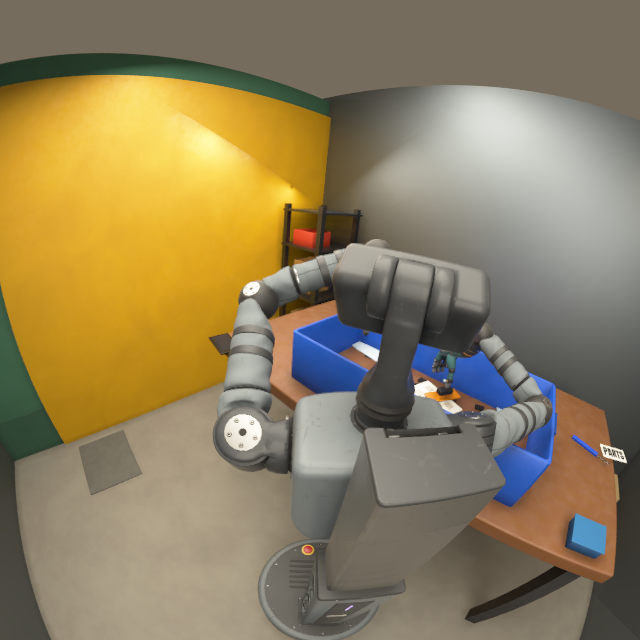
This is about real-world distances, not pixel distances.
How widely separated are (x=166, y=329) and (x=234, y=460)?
149.0 centimetres

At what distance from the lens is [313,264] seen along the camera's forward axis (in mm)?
533

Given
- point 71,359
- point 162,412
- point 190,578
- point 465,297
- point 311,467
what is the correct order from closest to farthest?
point 465,297 → point 311,467 → point 190,578 → point 71,359 → point 162,412

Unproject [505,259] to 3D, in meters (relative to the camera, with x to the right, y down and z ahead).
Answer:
(1.058, -0.345, 1.346)

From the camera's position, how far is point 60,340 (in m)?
1.057

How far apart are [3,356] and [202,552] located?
1.430m

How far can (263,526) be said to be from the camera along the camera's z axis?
106.8 cm

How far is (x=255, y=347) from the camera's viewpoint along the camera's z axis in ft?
1.468

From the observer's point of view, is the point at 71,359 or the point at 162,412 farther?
the point at 162,412

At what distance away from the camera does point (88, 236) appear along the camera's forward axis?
1.034 meters

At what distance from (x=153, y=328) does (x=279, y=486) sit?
45.53 inches

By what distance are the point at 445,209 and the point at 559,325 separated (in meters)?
0.972

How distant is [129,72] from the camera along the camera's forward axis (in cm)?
80.4

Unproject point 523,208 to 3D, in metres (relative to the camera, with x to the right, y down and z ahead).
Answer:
(1.120, -0.614, 1.188)

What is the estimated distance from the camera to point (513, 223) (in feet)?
4.118

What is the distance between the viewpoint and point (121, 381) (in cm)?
141.4

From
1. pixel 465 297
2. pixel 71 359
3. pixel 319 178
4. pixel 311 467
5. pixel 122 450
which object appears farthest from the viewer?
pixel 319 178

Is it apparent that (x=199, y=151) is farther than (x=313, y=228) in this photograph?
No

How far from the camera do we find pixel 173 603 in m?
0.612

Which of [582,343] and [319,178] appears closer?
[582,343]

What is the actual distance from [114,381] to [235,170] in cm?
149.3

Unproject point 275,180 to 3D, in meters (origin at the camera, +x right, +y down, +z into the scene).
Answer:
(-0.305, -0.955, 1.758)

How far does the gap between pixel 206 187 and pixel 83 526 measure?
1.980m
